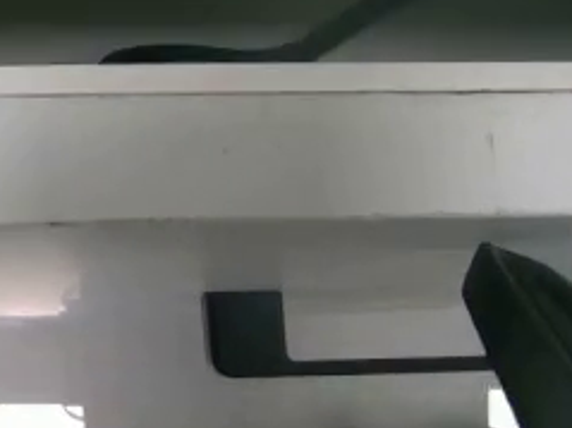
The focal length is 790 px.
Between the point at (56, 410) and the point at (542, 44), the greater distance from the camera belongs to the point at (56, 410).
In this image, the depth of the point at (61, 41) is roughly 11 inches.
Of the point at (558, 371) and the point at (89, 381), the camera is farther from the point at (89, 381).
